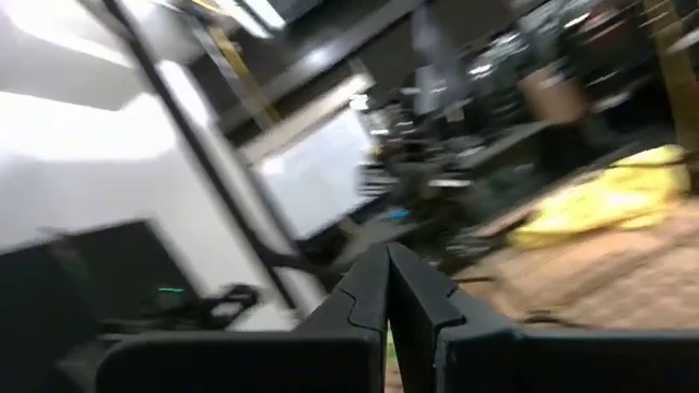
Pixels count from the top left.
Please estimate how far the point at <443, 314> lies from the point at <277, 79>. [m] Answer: ~4.213 meters
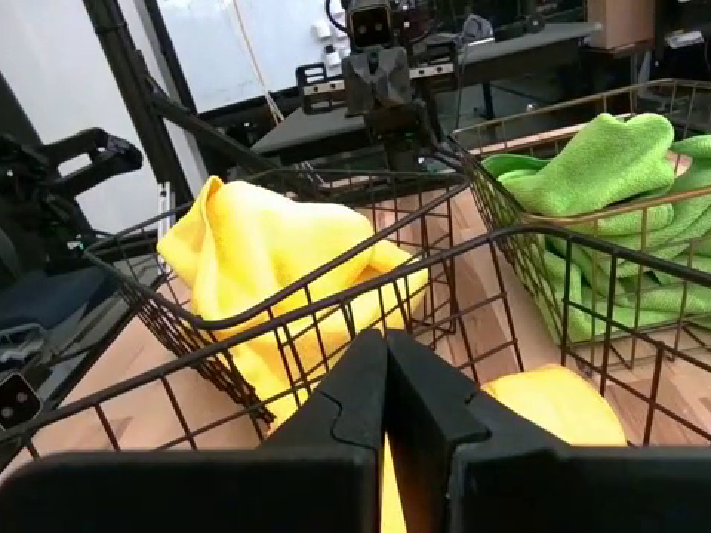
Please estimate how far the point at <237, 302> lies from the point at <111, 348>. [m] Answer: ~0.294 meters
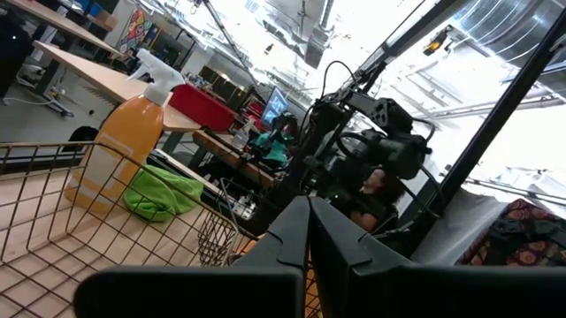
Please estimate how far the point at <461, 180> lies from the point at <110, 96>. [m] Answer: ~1.544 meters
